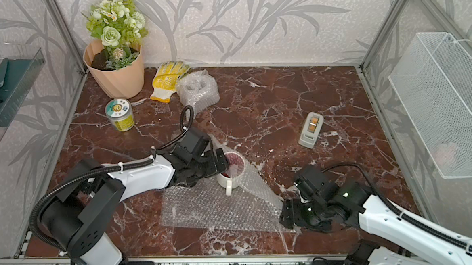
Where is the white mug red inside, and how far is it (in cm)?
(230, 178), 83.4 cm
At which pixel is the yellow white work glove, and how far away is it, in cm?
(168, 74), 119.6 cm
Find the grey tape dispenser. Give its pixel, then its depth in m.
(308, 135), 0.983 m
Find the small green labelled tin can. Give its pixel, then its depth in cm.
(120, 113), 97.8 cm
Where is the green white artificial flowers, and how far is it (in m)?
(114, 20), 0.951 m
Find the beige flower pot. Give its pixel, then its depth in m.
(124, 82), 1.017 m
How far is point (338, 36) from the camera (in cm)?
116.8
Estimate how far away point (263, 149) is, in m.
0.985
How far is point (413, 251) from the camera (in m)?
0.500
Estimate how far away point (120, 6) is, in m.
0.966
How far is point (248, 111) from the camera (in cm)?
109.2
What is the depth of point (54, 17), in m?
1.040
